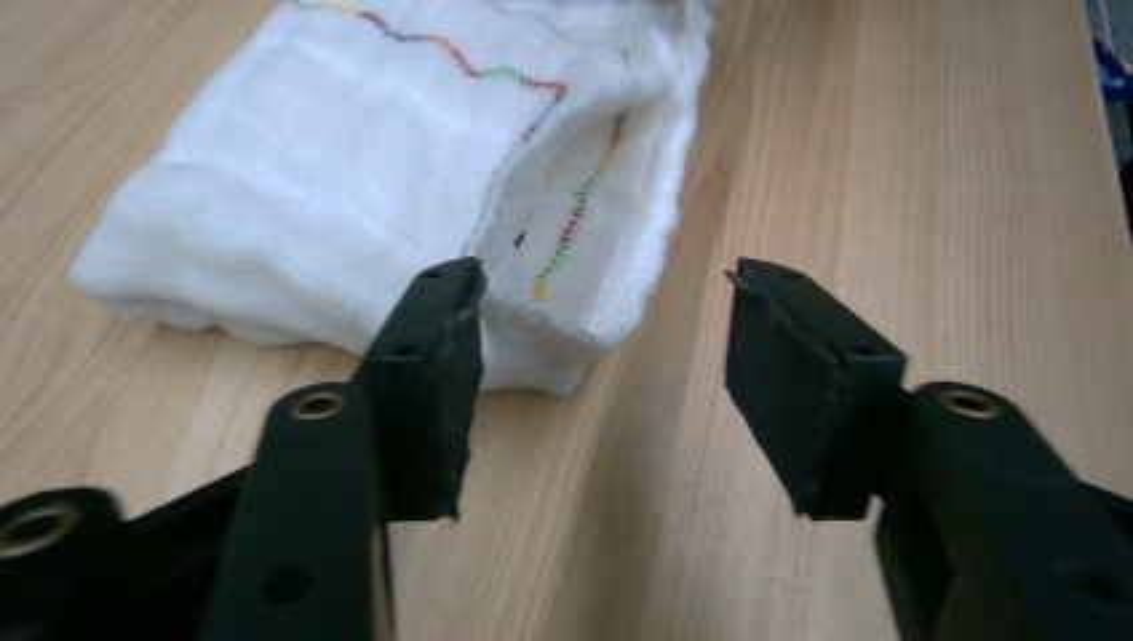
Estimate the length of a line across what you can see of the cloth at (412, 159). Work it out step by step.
Real size ≈ 13.5 cm
Endpoints: (180, 116), (677, 209)
Apparent size = sqrt((677 - 180)^2 + (209 - 116)^2) = 506 px
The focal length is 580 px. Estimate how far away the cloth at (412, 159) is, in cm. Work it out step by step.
Depth = focal length * real size / apparent size = 580 * 13.5 / 506 = 15.5 cm
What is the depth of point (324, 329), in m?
0.14
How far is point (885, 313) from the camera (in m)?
0.16
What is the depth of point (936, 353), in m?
0.15
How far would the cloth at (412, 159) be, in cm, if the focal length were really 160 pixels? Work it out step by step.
Depth = focal length * real size / apparent size = 160 * 13.5 / 506 = 4.3 cm
